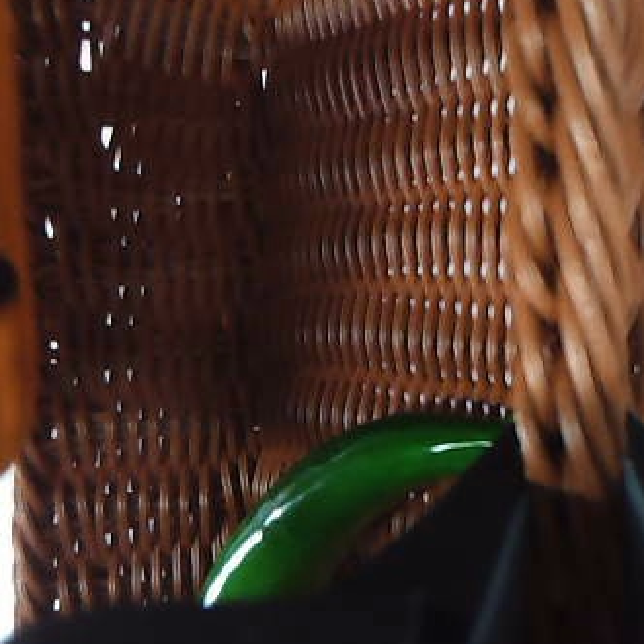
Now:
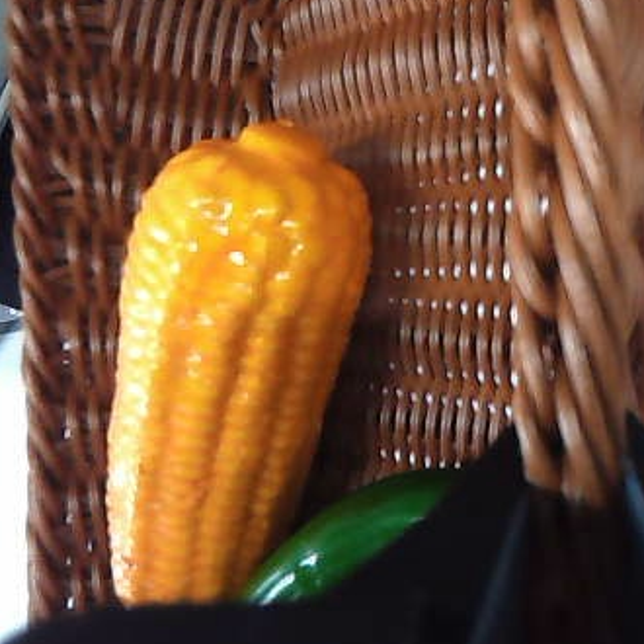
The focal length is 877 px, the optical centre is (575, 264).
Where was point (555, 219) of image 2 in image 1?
moved
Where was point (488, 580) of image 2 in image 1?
on the gripper
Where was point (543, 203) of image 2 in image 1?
moved
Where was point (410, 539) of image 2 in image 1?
on the gripper
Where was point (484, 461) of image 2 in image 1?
on the gripper
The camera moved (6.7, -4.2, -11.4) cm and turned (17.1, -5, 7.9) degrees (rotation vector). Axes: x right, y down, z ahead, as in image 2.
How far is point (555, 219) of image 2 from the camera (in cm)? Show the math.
In image 1: it moved, so can't triangulate
Depth by eye ≈ 10.9 cm
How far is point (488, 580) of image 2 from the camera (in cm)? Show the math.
In image 1: it moves with the camera, so can't triangulate
Depth by eye ≈ 8.5 cm
